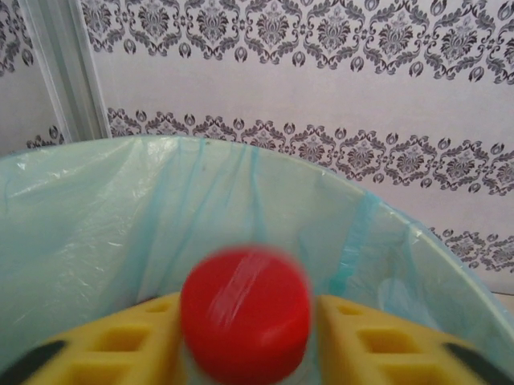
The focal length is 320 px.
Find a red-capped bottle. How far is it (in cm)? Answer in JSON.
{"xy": [244, 312], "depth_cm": 7.3}
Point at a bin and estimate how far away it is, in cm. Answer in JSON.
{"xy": [96, 216], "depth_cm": 19.7}
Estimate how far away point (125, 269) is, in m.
0.217
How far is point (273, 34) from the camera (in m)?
0.314
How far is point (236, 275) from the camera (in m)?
0.081
